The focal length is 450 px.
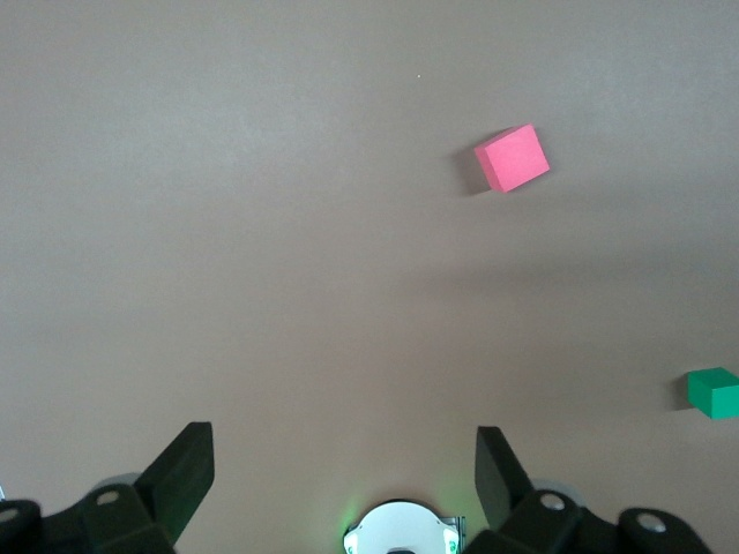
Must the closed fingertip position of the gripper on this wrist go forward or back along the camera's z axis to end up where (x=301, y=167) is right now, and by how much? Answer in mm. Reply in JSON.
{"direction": "forward", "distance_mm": 422}

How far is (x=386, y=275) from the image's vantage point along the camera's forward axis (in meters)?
0.624

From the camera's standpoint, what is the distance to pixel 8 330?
65.2 cm

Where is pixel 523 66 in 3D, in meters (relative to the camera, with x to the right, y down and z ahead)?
(0.187, -0.268, 0.551)

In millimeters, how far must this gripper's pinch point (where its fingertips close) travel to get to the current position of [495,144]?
446

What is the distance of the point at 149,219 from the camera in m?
0.607

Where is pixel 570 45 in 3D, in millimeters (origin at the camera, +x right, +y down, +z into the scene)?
(243, -290, 544)

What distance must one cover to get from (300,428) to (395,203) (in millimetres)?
372

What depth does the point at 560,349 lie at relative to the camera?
25.60 inches

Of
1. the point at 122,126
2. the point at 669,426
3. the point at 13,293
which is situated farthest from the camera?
the point at 669,426

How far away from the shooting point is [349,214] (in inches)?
23.70

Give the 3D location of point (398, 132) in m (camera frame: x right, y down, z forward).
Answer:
(0.033, -0.192, 0.573)

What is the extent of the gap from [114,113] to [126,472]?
21.57 inches

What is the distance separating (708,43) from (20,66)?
850mm

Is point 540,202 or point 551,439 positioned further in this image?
point 551,439

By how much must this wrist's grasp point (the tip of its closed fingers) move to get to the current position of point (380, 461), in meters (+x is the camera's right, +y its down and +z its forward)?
(0.022, 0.220, 0.539)

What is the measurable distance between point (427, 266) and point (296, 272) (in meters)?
0.183

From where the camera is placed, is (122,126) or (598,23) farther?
(122,126)

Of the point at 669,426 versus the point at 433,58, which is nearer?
the point at 433,58

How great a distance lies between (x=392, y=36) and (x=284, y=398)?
0.520m

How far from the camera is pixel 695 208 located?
0.594 meters

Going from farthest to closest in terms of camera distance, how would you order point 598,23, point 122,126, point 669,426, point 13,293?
point 669,426 > point 13,293 > point 122,126 > point 598,23

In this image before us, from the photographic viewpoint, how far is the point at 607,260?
615 mm

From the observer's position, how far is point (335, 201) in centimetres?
59.8

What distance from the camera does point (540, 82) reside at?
556 mm

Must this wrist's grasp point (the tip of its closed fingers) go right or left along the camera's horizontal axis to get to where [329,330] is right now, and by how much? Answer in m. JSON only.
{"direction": "left", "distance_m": 0.052}

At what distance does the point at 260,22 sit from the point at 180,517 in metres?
0.571
